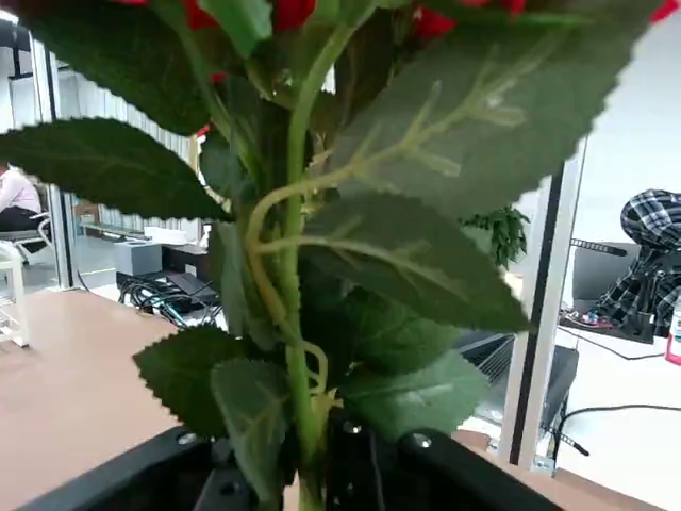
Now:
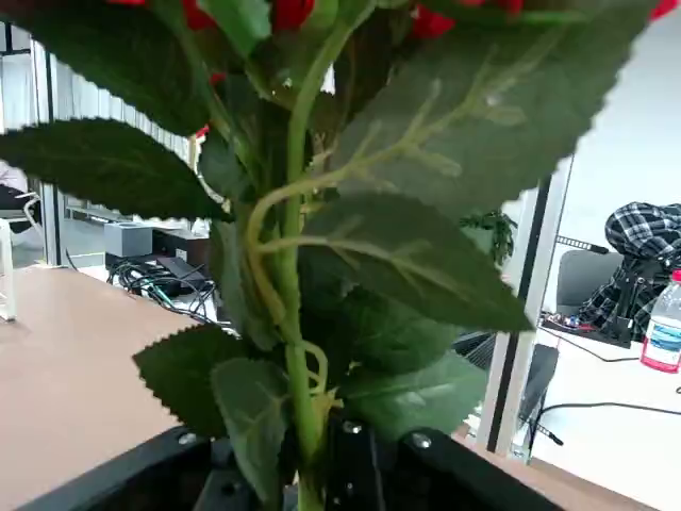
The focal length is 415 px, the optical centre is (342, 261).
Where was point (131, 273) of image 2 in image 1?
[142, 291]
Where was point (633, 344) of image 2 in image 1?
[656, 339]
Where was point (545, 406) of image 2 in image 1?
[567, 412]
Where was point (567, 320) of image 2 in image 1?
[585, 318]
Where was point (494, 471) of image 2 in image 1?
on the gripper
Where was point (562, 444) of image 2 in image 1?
[588, 454]
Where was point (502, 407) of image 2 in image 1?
[524, 415]
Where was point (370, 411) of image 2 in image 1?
moved
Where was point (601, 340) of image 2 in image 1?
[622, 336]
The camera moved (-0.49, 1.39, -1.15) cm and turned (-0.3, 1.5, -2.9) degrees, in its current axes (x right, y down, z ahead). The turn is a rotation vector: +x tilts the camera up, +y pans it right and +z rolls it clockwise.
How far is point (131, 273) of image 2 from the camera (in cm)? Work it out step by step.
Match in image 1: (142, 291)
Lens distortion: small
With the camera's turn undone = (142, 291) rotated by (0.3, -1.5, 2.9) degrees = (127, 279)
Parallax in y = 279 - 273 = 6 px, too small to triangulate
Depth: about 103.2 cm
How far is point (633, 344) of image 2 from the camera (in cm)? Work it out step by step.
Match in image 1: (656, 339)
Lens distortion: small
With the camera's turn undone = (656, 339) rotated by (0.3, -1.5, 2.9) degrees = (635, 350)
Parallax in y = 350 - 344 = 6 px, too small to triangulate
Depth: about 98.8 cm
